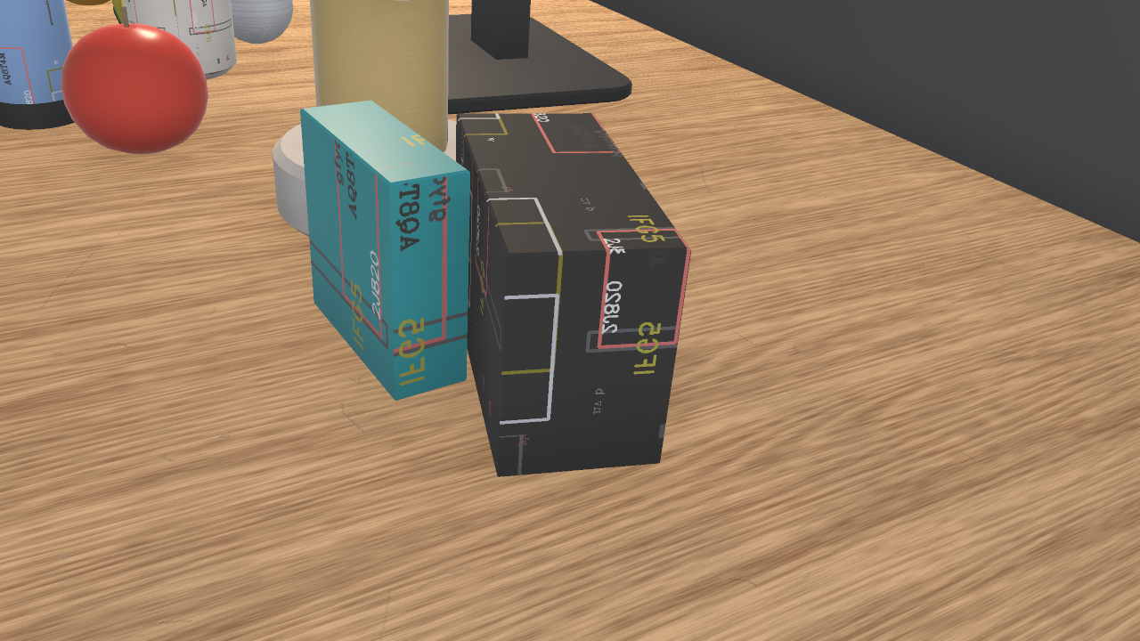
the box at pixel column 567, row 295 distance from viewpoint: 28.7 cm
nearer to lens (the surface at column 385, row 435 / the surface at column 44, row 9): the surface at column 385, row 435
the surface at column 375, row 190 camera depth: 31.8 cm
